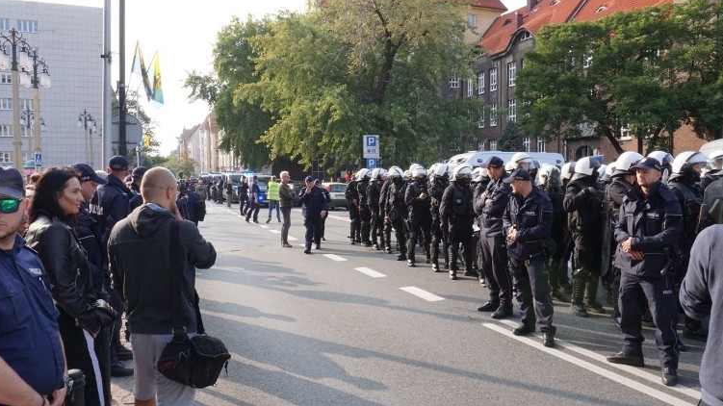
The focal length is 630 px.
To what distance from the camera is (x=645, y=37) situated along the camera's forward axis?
30739 millimetres

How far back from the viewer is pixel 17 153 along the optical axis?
21477 millimetres

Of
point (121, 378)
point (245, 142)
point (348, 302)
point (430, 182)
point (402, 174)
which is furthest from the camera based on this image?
point (245, 142)

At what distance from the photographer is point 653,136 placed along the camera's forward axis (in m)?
30.9

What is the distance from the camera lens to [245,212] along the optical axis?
1102 inches

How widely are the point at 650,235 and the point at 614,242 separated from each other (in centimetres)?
216

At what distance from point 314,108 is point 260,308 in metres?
22.9

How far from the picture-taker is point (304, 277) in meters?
11.0

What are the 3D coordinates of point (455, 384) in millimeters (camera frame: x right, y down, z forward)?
(799, 1536, 5290)

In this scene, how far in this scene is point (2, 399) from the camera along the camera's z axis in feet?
7.58

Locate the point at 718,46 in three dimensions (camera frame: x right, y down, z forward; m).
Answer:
(16.58, -7.26, 28.95)

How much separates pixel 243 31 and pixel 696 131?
32044 mm

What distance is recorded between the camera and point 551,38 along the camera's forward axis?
34.5 metres

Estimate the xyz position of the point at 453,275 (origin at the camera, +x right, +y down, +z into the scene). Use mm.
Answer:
(1583, 1245, 10716)

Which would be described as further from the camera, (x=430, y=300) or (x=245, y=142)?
(x=245, y=142)

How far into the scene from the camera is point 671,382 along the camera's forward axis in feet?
17.1

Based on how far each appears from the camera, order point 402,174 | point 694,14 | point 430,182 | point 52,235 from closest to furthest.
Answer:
1. point 52,235
2. point 430,182
3. point 402,174
4. point 694,14

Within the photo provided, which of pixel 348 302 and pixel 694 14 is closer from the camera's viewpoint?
pixel 348 302

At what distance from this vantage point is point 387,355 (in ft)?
20.3

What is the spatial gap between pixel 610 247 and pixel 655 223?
2.21 metres

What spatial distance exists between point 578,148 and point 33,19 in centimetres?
6854

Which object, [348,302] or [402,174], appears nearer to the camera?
[348,302]

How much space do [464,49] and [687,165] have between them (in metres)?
24.9
